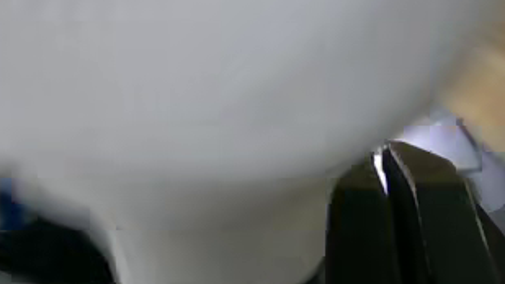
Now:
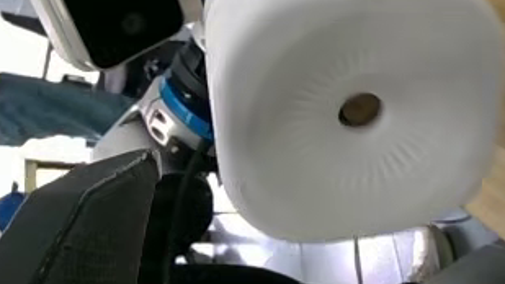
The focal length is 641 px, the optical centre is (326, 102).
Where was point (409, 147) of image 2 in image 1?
moved
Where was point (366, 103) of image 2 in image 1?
moved
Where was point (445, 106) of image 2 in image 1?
moved
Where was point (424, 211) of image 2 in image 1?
moved
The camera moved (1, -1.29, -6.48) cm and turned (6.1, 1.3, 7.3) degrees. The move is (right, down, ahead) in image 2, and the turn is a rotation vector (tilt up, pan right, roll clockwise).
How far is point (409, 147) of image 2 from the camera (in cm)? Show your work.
Match in image 1: it moved, so can't triangulate
Depth by eye ≈ 12.4 cm
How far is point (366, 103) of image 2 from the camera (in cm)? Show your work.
Match in image 1: it moved, so can't triangulate
Depth by eye ≈ 11.8 cm
